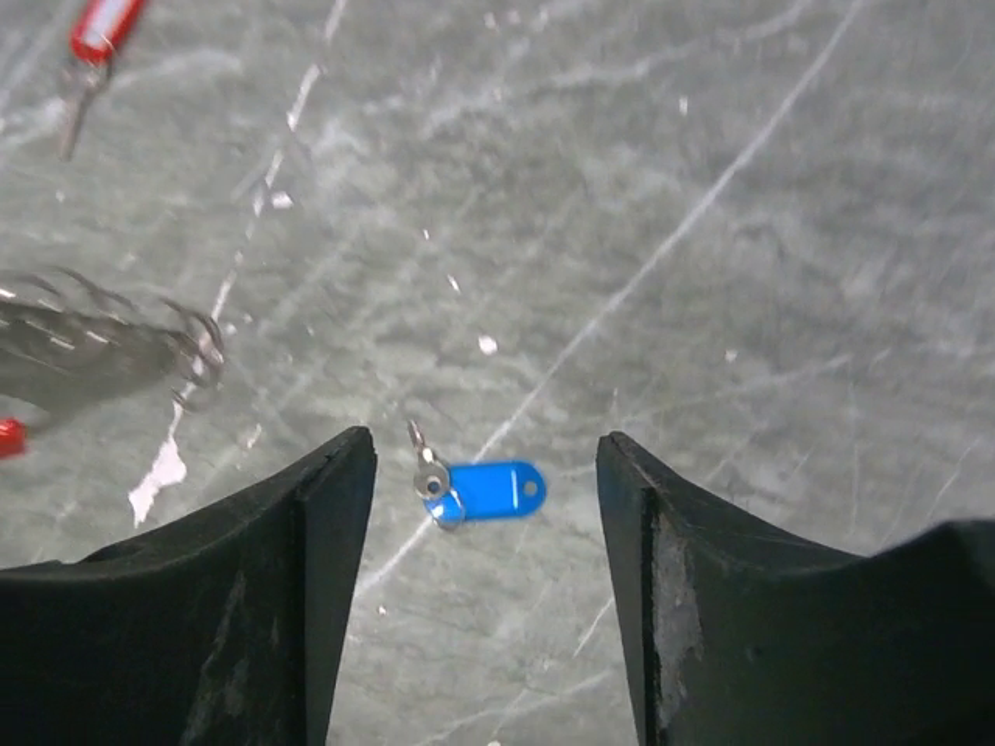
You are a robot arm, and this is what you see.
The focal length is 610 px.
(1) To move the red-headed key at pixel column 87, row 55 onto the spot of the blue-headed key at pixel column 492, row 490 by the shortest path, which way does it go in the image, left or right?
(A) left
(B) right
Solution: B
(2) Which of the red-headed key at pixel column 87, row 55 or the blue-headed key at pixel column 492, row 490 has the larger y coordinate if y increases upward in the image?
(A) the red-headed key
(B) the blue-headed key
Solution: A
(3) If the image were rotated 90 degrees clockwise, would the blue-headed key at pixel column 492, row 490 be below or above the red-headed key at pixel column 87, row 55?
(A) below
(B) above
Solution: A
